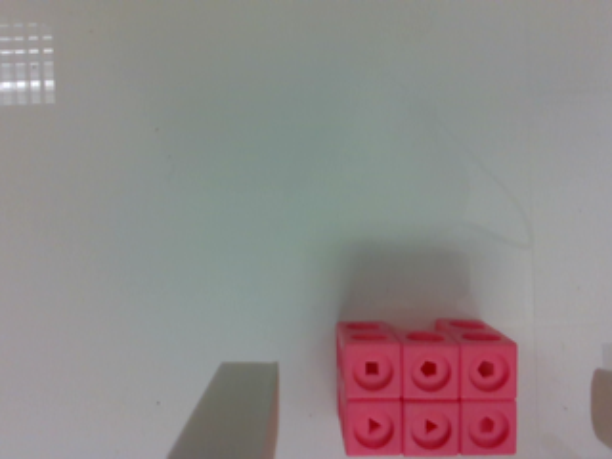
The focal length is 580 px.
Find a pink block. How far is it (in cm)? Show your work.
Pixel: (488, 421)
Endpoints: (461, 427), (515, 427)
Size in the image = 515 - 461 = 54 px
Physical size ≈ 1.8 cm
Depth = focal length * physical size / size in the image = 580 * 1.8 / 54 = 19.3 cm
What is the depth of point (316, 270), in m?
0.236
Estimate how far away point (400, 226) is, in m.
0.237
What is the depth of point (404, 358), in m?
0.204
